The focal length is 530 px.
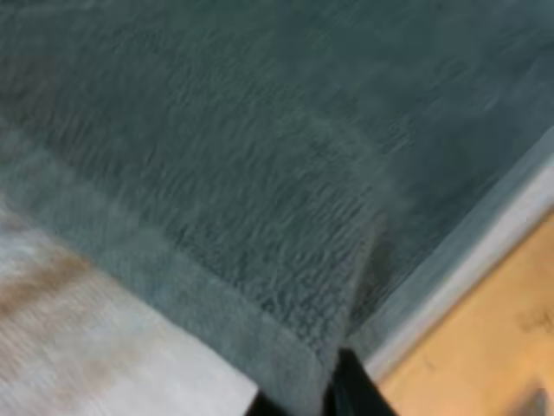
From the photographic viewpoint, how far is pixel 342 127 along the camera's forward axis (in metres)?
0.143

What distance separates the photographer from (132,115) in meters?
0.127

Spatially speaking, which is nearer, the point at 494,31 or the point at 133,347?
the point at 494,31

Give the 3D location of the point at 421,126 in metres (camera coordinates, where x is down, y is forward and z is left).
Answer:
(-0.026, 0.150, -0.038)

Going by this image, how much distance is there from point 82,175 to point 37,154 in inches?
0.41

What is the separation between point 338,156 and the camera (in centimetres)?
14.0

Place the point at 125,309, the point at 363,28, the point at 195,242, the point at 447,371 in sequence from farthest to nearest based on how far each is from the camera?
1. the point at 447,371
2. the point at 125,309
3. the point at 363,28
4. the point at 195,242

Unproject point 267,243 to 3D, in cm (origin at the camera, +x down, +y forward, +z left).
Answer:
(0.6, 12.8, 0.5)

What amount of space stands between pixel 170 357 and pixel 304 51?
0.139 meters

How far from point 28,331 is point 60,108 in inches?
4.14

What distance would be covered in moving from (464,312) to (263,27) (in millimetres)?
200

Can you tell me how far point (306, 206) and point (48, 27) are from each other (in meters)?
0.073

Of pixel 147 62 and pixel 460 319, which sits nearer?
pixel 147 62

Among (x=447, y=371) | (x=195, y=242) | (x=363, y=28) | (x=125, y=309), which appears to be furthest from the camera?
(x=447, y=371)

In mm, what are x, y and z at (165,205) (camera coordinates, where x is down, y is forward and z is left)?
(-3, 126, 29)

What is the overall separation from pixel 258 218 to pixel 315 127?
0.030 metres

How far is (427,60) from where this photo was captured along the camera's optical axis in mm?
155

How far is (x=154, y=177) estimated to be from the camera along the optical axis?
0.127 meters

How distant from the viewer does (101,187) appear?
124 mm

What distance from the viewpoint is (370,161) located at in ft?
0.468

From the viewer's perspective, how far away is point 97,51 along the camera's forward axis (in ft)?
0.408

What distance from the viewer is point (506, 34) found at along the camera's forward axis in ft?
0.535

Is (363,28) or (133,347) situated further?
(133,347)
